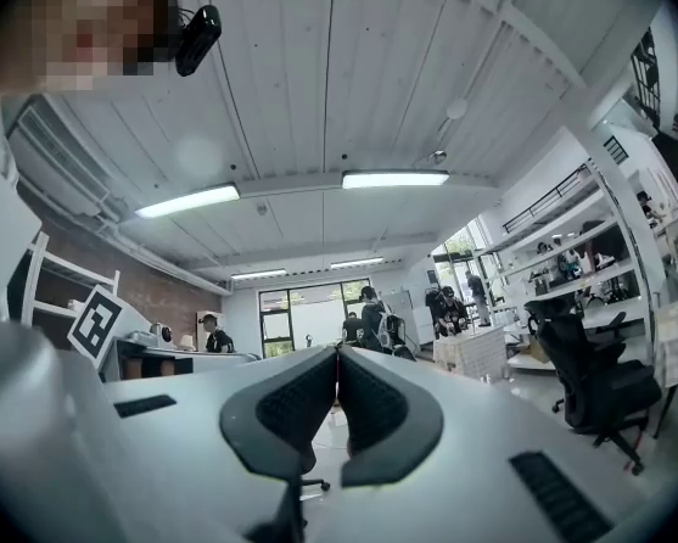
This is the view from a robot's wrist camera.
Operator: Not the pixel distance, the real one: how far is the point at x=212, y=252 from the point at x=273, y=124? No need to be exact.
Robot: Approx. 3.0 m
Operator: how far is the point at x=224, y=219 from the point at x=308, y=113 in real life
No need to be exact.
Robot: Approx. 2.0 m
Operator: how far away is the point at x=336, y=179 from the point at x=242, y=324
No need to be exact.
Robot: Approx. 4.8 m
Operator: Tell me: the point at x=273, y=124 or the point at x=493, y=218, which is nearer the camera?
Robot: The point at x=273, y=124
